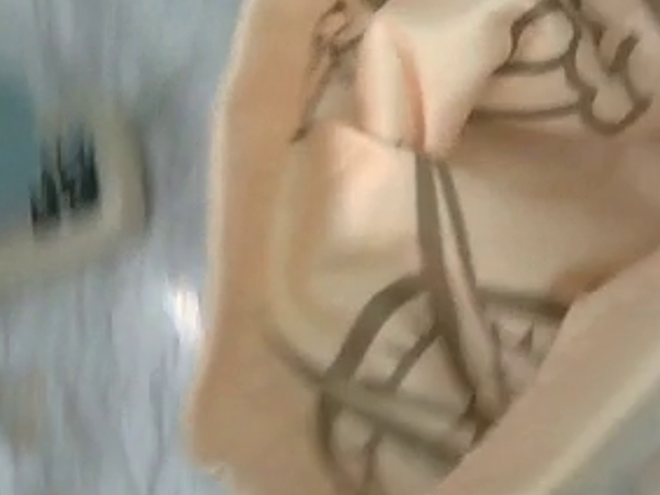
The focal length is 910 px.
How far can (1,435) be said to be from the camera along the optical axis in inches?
9.42

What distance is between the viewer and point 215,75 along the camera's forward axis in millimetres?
237

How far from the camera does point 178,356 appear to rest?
8.89 inches

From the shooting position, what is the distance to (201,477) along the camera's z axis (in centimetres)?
21.8

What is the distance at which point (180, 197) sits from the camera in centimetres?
23.4

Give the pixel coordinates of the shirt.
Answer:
[439, 316]

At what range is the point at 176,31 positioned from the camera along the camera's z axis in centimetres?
24.3
